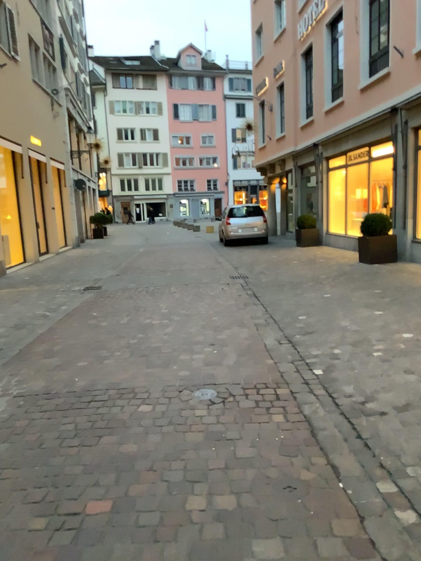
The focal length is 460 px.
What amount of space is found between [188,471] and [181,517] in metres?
0.36

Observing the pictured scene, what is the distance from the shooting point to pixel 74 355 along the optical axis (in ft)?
14.4

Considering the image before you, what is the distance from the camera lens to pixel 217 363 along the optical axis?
4.03 meters

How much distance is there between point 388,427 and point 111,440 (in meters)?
1.62

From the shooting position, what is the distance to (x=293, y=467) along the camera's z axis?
2369 mm

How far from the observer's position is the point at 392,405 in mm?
2990

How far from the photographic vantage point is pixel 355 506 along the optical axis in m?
2.05

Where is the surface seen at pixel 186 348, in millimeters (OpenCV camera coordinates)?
(-225, 719, 4484)

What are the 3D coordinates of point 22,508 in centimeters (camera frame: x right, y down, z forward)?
(-86, 107, 212)

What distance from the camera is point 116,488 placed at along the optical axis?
2.23m

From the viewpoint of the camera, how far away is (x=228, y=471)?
235cm

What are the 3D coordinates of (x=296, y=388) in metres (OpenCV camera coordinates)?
(0.64, 0.84, 3.43)

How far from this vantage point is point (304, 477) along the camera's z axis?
2268mm

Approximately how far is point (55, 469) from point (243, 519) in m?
1.07

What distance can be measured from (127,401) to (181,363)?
851mm

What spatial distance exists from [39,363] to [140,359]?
3.04 ft

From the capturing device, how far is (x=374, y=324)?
4883mm
